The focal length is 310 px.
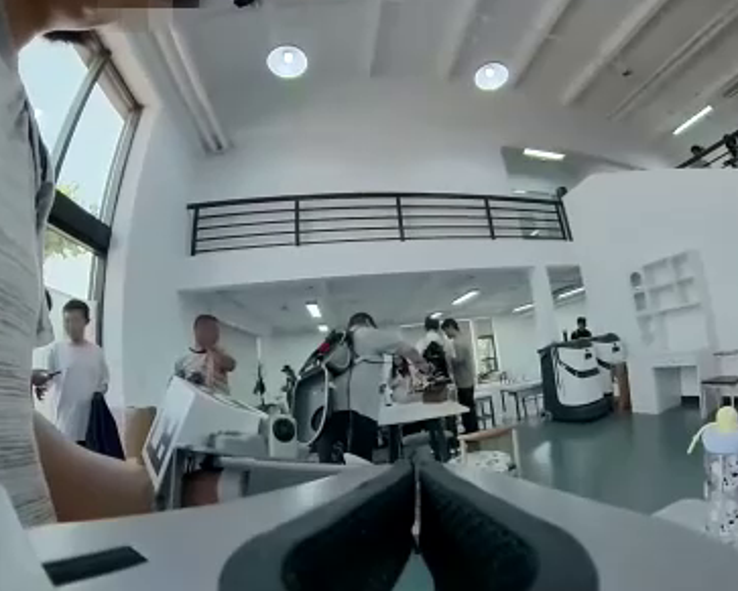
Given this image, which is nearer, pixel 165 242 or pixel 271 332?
pixel 165 242

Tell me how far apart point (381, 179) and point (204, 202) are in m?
2.656

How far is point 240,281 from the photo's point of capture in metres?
4.045

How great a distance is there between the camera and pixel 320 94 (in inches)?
188.97

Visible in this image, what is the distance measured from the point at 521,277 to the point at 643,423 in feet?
10.063

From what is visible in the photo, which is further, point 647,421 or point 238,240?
point 238,240

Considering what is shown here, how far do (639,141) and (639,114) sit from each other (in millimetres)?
717

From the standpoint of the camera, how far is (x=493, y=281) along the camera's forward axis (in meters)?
5.125

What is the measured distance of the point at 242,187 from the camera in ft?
14.489

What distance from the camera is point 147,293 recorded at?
10.354 ft

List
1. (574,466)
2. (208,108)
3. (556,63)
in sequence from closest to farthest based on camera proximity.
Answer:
(574,466)
(208,108)
(556,63)

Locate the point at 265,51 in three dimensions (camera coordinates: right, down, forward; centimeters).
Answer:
(-172.8, -379.5, 410.1)

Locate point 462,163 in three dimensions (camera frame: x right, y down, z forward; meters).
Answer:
(1.526, -2.258, 4.805)

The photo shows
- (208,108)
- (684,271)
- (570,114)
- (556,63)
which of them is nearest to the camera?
(684,271)

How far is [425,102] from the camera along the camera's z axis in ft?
16.235

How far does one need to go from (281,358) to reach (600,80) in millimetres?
8841

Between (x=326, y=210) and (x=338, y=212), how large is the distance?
17.9 cm

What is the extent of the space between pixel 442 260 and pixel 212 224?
11.026 ft

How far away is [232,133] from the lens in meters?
4.578

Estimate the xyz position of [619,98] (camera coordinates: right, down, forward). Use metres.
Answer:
(5.192, -4.422, 4.669)

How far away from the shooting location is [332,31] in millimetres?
3935

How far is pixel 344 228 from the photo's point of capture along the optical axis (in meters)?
4.421

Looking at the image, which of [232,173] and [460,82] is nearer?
[232,173]
